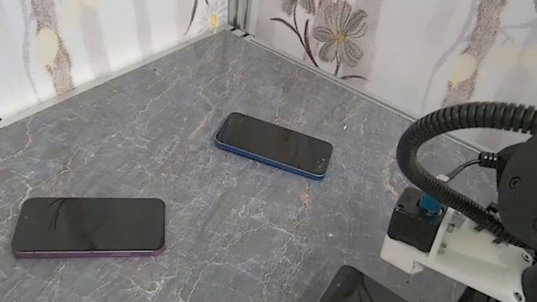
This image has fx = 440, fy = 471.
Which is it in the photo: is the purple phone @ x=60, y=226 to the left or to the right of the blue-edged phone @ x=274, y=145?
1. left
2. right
1
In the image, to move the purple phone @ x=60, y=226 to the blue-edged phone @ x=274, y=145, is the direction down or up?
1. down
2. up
2
